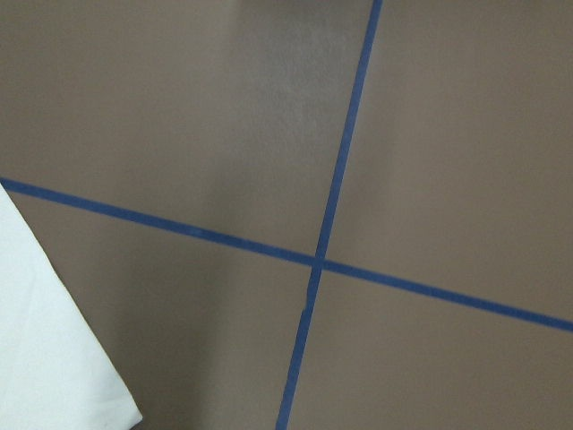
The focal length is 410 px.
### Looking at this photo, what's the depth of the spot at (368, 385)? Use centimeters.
About 38.5 centimeters from the camera.

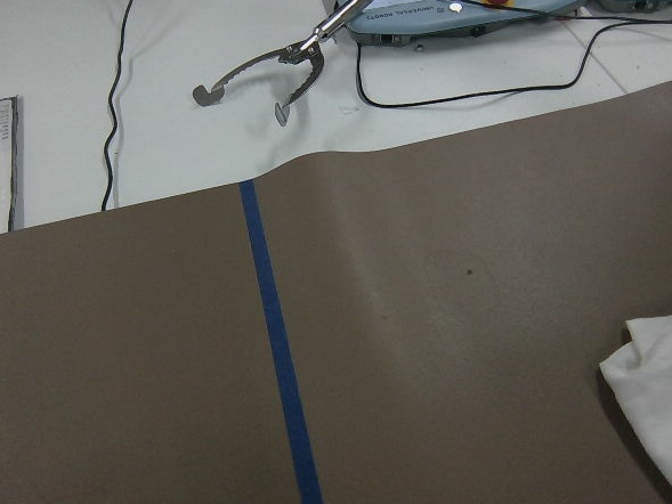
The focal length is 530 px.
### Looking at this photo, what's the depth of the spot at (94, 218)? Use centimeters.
About 36.4 centimeters from the camera.

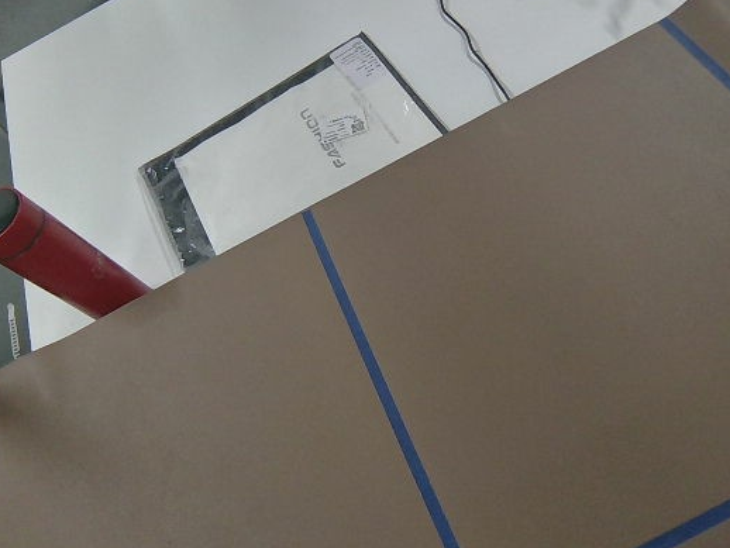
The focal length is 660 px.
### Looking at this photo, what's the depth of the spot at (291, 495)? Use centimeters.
About 53.0 centimeters from the camera.

